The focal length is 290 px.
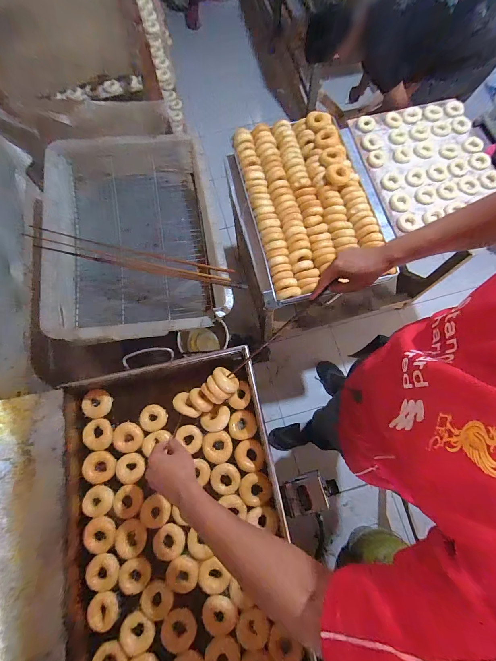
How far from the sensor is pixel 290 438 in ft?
4.657

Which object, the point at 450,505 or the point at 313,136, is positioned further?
the point at 313,136

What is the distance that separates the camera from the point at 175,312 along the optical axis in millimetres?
852

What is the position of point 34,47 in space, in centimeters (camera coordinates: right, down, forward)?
(-80.9, -107.0, 108.5)

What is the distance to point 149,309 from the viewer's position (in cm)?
86.3

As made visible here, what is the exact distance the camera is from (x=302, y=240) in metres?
0.860

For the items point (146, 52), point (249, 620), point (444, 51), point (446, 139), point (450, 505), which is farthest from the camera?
point (444, 51)

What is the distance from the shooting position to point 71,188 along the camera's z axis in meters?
0.904

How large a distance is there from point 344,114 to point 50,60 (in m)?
1.670

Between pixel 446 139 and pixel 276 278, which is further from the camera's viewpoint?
pixel 446 139

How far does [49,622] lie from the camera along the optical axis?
56.6 cm

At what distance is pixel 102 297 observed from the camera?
2.800 feet

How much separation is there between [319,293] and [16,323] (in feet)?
2.561

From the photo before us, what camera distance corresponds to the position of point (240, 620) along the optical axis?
0.608 metres

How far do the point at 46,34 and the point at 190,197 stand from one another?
81.1cm

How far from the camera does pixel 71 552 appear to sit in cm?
62.5

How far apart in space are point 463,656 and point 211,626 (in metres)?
0.648

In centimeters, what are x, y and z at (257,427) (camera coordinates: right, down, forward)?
(2.3, 24.2, 71.3)

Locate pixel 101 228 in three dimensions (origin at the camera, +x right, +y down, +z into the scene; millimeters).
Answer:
(-474, -331, 927)

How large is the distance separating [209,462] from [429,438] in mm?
548

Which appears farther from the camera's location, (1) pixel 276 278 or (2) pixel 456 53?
(2) pixel 456 53

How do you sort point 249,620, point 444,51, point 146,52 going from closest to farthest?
point 249,620 < point 146,52 < point 444,51

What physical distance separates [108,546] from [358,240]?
3.350 ft
